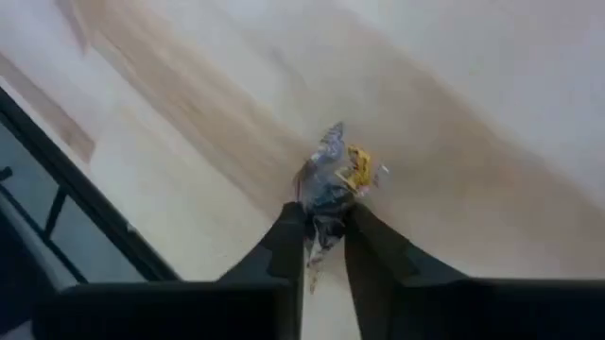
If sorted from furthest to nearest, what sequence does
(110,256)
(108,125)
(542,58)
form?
1. (110,256)
2. (108,125)
3. (542,58)

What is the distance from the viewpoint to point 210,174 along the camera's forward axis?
0.124 meters

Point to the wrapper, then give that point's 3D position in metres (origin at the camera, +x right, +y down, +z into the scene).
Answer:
(321, 222), at (0.007, 0.017, 0.100)

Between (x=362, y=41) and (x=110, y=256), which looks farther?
(x=110, y=256)

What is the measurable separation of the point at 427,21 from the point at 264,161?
6.8 centimetres

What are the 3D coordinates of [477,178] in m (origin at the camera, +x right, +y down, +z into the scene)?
(0.051, 0.002, 0.087)

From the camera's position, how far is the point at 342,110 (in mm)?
98

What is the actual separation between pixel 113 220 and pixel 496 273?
0.537 feet

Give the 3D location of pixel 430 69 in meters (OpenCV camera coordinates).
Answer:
(0.037, -0.028, 0.086)

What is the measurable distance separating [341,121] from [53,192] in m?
0.166

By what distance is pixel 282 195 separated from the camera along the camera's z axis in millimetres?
113

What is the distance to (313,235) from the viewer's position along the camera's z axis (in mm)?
102

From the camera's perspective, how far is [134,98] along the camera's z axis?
0.130 meters

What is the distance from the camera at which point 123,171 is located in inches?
5.64

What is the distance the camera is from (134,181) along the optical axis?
0.142 meters

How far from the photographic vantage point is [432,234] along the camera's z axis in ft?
0.314

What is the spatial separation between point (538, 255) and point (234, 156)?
4.01 inches

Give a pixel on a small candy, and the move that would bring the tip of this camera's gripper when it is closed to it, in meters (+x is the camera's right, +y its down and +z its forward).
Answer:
(330, 179), offset (-0.001, -0.015, -0.012)

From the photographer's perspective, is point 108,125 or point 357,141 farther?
point 108,125
